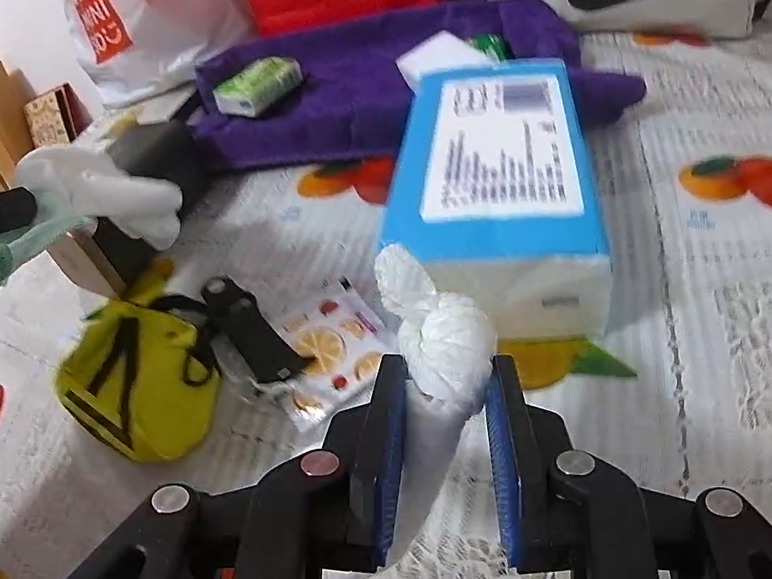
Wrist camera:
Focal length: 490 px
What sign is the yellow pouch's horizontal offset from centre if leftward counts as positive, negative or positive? positive
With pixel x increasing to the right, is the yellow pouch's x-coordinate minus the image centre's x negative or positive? negative
